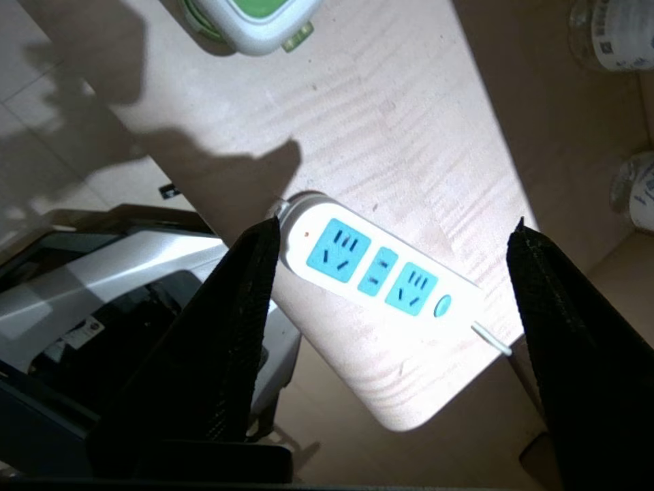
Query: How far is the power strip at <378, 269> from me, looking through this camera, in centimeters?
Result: Approximately 29.2 cm
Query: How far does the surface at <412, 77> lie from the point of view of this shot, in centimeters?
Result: Approximately 29.4 cm
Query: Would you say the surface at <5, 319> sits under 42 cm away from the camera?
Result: No
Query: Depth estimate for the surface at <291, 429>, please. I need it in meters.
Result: Approximately 1.211 m
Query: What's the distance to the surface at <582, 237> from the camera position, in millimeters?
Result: Approximately 400 mm
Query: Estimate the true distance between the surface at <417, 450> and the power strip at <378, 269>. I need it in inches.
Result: Approximately 50.5 in
